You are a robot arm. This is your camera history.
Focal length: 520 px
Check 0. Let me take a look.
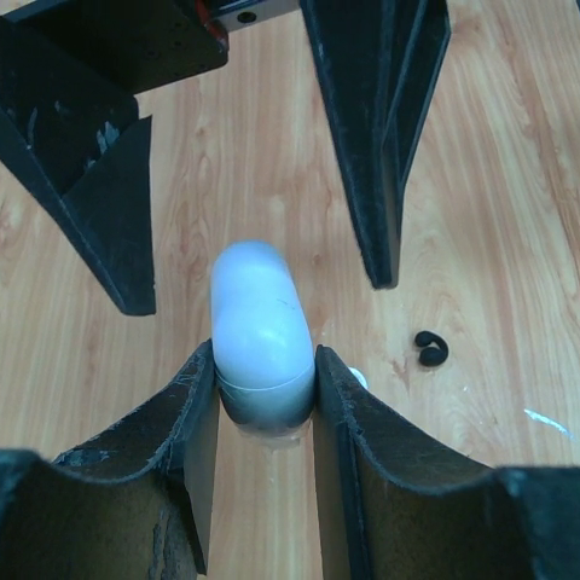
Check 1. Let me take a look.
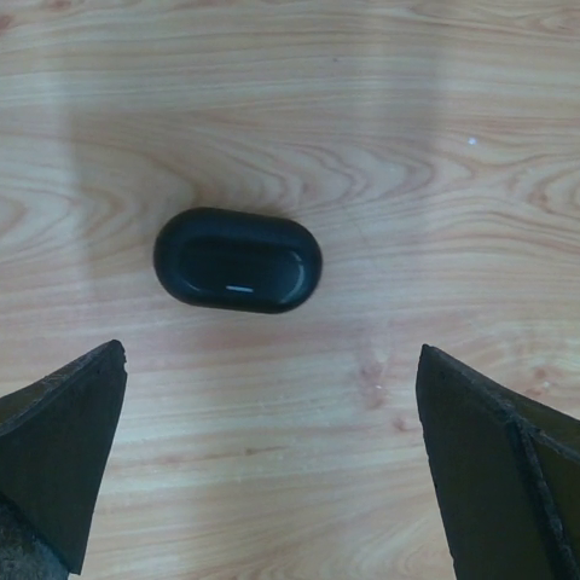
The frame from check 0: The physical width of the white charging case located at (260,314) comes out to 0.023 meters.
